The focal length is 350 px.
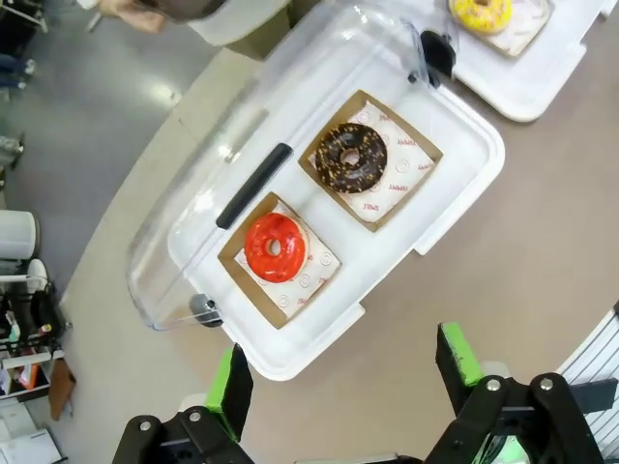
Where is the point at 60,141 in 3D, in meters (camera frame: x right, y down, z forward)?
(-1.974, -0.756, 2.235)

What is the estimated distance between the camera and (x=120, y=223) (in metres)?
1.862

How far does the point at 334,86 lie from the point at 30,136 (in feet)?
11.356

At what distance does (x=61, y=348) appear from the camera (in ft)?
6.967

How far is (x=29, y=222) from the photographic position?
2217 mm

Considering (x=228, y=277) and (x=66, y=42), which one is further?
(x=66, y=42)

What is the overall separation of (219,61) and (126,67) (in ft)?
2.809

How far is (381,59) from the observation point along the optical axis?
16.90 inches

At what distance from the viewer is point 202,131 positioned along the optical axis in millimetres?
1644

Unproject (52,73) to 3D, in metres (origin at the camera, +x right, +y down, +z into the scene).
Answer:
(-2.410, -1.534, 2.419)

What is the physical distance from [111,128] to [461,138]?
2225mm

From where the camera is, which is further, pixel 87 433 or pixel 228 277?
pixel 87 433

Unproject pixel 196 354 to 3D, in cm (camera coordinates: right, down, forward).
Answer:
(-18.9, 20.1, 55.4)

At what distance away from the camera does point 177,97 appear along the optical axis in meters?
1.754

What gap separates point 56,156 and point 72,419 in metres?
2.147

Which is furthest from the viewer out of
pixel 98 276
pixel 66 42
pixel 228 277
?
pixel 66 42

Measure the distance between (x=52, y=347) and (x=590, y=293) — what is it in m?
2.950

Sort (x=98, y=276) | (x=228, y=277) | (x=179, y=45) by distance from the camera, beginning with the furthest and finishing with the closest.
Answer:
(x=98, y=276), (x=179, y=45), (x=228, y=277)

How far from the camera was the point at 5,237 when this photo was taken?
1.968m

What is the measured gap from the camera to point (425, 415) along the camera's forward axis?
0.422 meters

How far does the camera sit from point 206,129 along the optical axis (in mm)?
1638

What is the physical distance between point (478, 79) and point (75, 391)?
2.951 meters

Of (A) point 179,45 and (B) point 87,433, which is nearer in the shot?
(A) point 179,45
